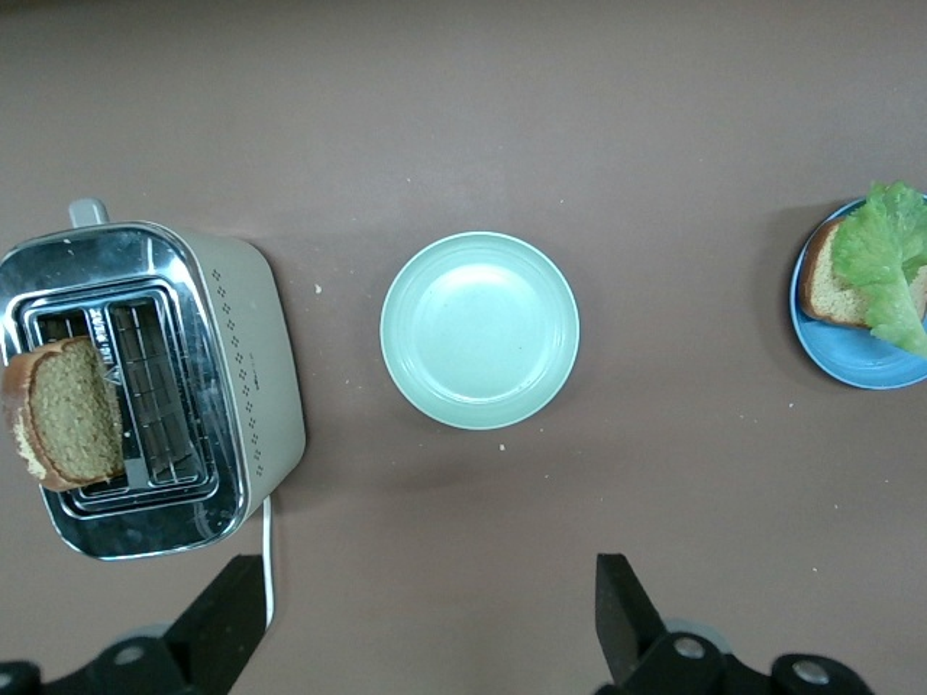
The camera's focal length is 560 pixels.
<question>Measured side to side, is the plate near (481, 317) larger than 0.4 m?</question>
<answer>Nope.</answer>
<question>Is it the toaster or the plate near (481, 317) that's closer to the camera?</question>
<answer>The toaster.</answer>
